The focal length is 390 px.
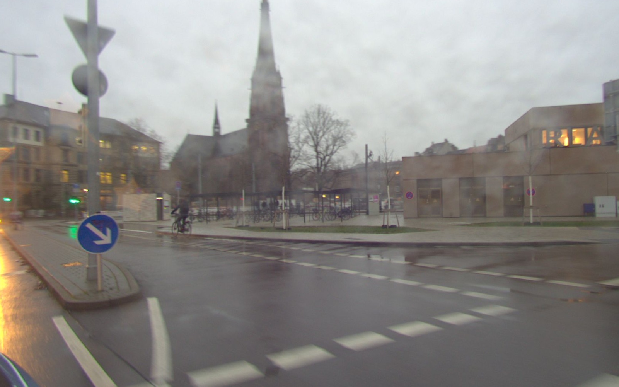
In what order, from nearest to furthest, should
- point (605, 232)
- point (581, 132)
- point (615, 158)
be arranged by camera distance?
point (605, 232), point (615, 158), point (581, 132)

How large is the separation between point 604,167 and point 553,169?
3168 millimetres

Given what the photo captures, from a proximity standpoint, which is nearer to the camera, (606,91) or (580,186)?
(606,91)

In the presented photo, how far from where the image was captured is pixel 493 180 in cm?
2692

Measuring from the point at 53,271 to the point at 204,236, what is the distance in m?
10.1

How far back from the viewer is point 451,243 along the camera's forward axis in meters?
12.3

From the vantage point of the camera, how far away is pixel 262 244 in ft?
45.6

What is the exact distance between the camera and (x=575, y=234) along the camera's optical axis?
14.3 metres

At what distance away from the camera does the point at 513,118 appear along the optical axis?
26369 mm

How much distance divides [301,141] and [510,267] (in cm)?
5352

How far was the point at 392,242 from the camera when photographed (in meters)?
12.9

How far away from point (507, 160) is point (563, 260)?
7.47 meters

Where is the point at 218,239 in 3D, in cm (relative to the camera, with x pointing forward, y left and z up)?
(1705, 396, -195)

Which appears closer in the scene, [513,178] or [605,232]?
[605,232]

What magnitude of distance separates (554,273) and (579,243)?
644 inches

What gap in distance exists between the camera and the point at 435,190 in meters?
28.3

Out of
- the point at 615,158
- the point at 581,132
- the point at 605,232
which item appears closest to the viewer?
the point at 605,232

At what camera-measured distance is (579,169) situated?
1000 inches

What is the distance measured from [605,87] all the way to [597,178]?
41.9ft

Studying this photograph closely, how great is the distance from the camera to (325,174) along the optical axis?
75.8 meters

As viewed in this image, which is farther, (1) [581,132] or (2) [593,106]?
(1) [581,132]

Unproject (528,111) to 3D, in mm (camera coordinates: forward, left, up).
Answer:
(27058, -15818, 5782)

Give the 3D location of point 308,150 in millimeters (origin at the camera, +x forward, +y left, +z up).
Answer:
(75569, 30, 8129)
